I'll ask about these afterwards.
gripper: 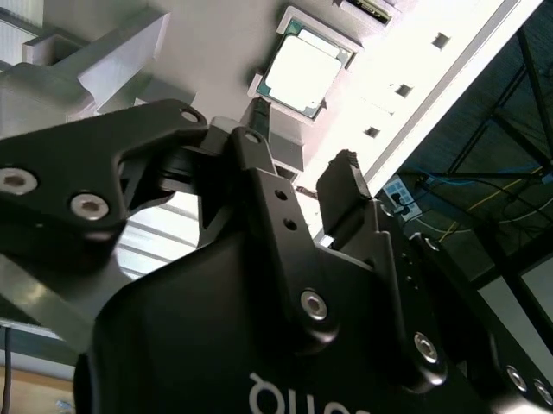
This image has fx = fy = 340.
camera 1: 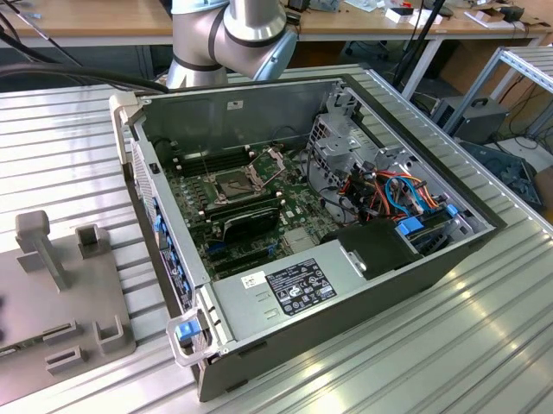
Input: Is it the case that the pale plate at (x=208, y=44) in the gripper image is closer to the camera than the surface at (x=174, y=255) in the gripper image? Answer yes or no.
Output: Yes.
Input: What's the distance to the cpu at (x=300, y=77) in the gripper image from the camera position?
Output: 23.4 cm.
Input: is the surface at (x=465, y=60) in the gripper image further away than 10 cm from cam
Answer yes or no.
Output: Yes.
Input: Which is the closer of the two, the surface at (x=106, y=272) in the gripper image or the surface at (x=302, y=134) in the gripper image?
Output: The surface at (x=106, y=272) in the gripper image.
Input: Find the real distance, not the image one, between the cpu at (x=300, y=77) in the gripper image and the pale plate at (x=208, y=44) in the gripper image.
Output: 6.8 cm.
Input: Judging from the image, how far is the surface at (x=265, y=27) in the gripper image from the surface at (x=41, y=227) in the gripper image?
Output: 21.3 cm.
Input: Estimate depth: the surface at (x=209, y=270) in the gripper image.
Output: 7.3 cm.
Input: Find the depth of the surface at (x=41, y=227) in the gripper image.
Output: 6.0 cm.
